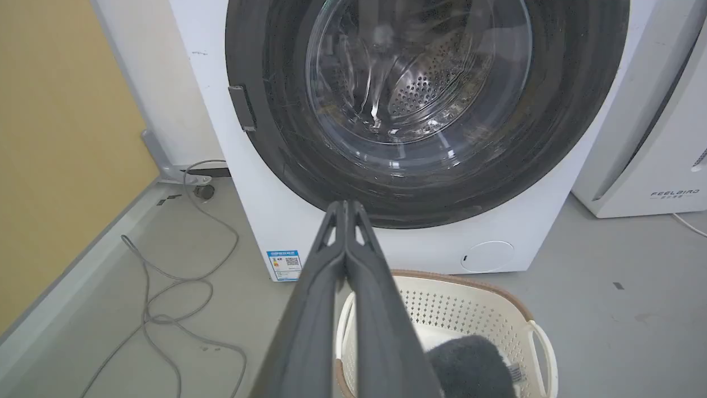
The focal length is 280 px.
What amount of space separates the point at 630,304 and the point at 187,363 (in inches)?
38.07

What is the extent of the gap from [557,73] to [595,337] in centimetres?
53.9

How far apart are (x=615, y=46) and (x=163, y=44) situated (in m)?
1.03

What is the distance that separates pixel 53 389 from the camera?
0.52 metres

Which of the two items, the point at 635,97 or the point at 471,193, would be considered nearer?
the point at 471,193

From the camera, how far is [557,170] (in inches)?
18.20

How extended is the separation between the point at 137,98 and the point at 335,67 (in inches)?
34.32

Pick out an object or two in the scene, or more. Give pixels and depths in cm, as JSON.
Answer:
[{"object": "yellow wall", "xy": [55, 143], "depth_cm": 63.7}]

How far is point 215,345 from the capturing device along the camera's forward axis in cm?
58.8

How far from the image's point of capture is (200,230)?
874mm

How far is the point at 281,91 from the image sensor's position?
0.37 metres

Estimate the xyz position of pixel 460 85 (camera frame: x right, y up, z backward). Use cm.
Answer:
(16.5, 17.6, -42.2)

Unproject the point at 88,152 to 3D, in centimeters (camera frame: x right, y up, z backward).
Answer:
(-73.7, 12.8, -72.5)

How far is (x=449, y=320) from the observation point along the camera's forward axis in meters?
0.55

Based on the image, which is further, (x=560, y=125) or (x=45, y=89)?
(x=45, y=89)

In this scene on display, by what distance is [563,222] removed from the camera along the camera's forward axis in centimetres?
78.9

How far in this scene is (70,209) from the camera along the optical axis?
68.5cm

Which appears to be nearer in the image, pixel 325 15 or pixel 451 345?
pixel 325 15
